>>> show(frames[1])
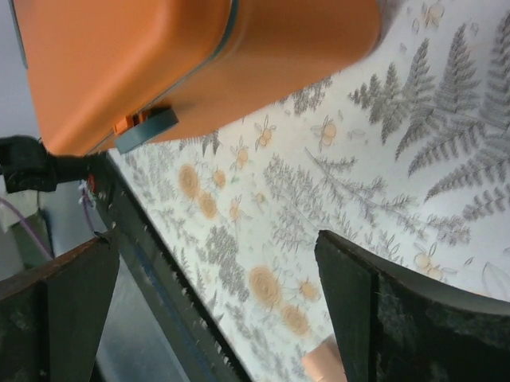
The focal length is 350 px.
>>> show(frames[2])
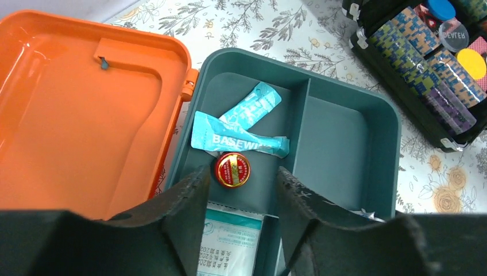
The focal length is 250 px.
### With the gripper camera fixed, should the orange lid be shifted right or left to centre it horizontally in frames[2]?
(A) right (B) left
(A) right

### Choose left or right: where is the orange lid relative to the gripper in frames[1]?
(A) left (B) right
(A) left

